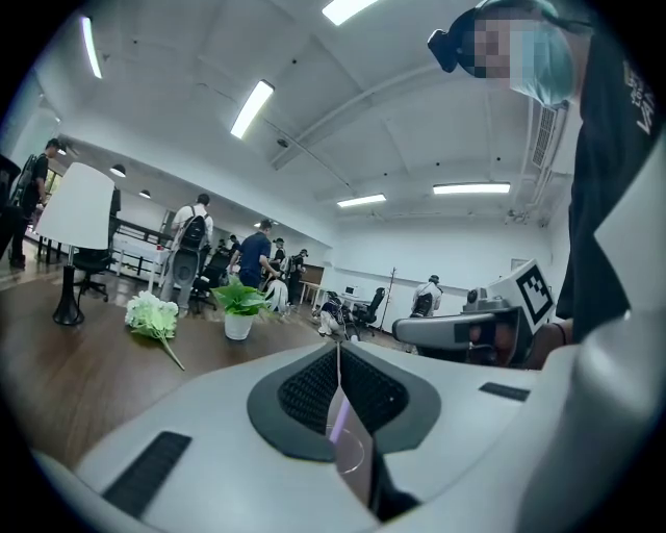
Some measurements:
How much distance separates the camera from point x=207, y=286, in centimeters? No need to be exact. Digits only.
212

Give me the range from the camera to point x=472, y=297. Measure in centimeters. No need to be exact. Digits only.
17

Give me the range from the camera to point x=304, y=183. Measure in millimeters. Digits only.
3968

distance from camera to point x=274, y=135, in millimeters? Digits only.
2515

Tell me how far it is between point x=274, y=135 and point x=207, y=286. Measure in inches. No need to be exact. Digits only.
122

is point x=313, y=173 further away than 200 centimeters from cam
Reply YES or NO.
YES

